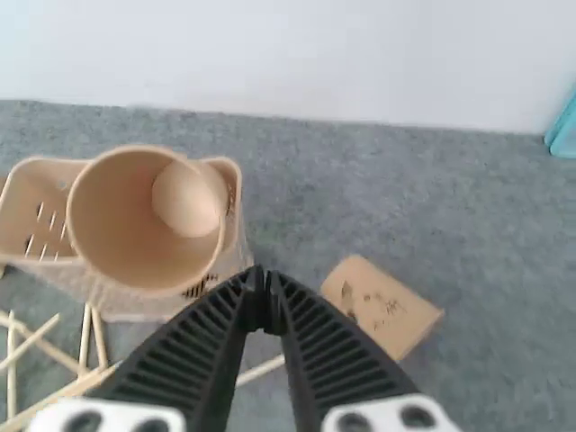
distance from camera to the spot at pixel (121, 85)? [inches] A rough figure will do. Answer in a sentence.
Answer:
The estimated depth of the spot at pixel (121, 85) from the camera is 19 inches.
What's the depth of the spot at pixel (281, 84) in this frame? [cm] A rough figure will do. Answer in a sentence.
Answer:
The spot at pixel (281, 84) appears at a camera distance of 46 centimetres.
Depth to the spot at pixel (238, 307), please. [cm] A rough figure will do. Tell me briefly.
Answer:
The depth of the spot at pixel (238, 307) is 11 centimetres.
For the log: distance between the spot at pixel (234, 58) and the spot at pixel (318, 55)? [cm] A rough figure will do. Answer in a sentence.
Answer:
The Euclidean distance from the spot at pixel (234, 58) to the spot at pixel (318, 55) measures 9 centimetres.
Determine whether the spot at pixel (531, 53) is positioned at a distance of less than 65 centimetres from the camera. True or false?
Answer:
True
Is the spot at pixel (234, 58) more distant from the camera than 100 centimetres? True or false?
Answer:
False
